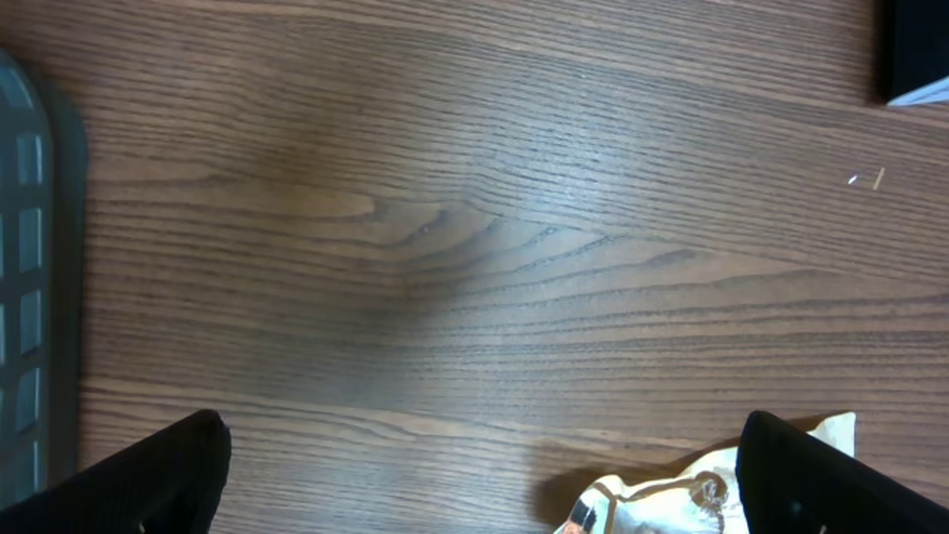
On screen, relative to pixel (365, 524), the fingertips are higher.
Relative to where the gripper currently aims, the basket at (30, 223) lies 19 centimeters to the left and 0 centimeters up.
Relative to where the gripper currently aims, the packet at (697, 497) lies 14 centimeters to the right and 20 centimeters down.
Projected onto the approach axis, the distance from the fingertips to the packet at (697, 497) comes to 14 centimeters.
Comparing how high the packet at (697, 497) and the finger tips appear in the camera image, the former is lower.
